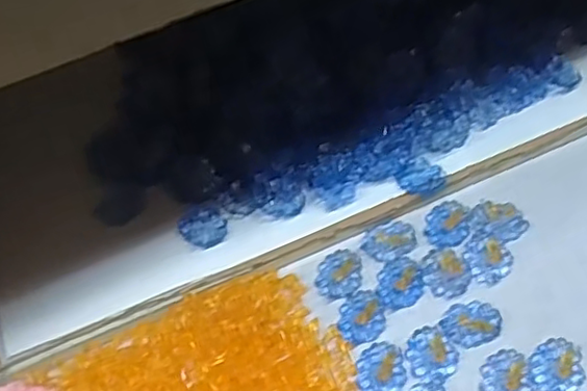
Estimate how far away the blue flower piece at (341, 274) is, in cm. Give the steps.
Endpoints: (338, 249), (338, 299)
True size ≈ 3.4 cm
Size in pixels = 299 − 249 = 50 px
Focal length ≈ 670 px
Distance from the camera = focal length × true size / size in pixels = 670 × 3.4 / 50 = 45.6 cm
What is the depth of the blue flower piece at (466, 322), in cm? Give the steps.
Endpoints: (438, 324), (501, 324)
True size ≈ 4.1 cm
Size in pixels = 501 − 438 = 63 px
Distance from the camera = focal length × true size / size in pixels = 670 × 4.1 / 63 = 43.6 cm
